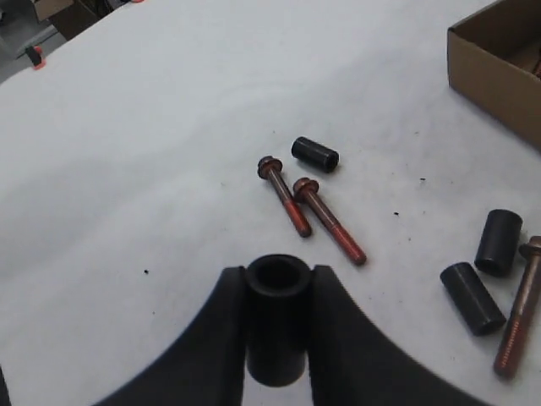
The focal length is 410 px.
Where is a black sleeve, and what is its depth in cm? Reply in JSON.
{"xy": [278, 317], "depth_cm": 10.4}
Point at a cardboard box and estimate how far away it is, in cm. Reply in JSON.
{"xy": [499, 63], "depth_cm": 26.1}
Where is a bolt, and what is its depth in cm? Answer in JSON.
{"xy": [517, 314], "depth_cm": 20.9}
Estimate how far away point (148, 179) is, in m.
0.370
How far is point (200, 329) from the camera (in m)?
0.083
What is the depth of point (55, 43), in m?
2.395
